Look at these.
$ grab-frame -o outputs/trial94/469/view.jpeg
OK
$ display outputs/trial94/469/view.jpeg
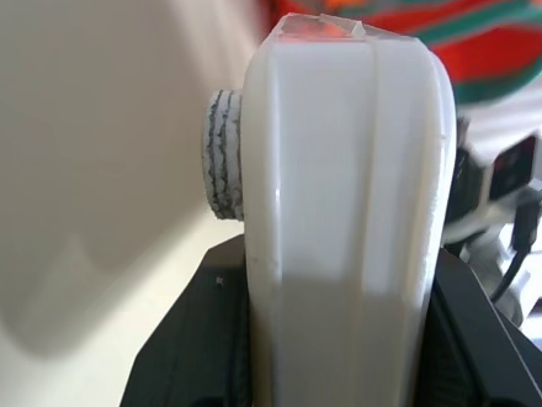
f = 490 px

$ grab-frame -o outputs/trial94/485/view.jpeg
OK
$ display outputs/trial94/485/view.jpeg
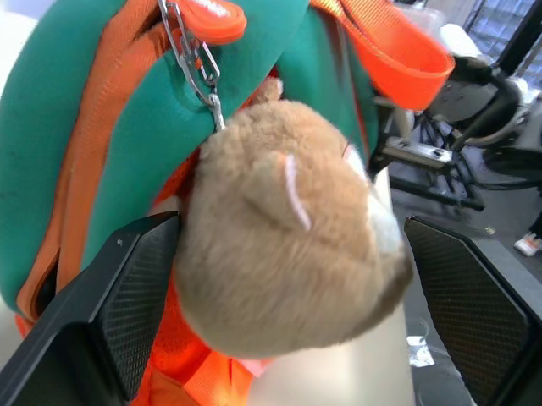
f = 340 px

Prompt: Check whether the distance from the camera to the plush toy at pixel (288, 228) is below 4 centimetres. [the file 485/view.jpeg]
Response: No.

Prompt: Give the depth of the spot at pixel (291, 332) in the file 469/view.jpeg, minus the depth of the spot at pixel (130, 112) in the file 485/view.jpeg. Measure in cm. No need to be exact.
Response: -2 centimetres.

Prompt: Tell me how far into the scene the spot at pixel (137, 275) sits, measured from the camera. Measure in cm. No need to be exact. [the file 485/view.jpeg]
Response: About 7 centimetres.

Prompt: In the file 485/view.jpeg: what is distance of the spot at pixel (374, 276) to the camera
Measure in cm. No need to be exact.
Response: About 8 centimetres.

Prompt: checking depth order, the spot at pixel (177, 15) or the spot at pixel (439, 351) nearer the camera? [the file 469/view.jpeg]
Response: The spot at pixel (439, 351).

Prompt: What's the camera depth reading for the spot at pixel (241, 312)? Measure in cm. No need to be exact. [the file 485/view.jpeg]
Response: About 8 centimetres.

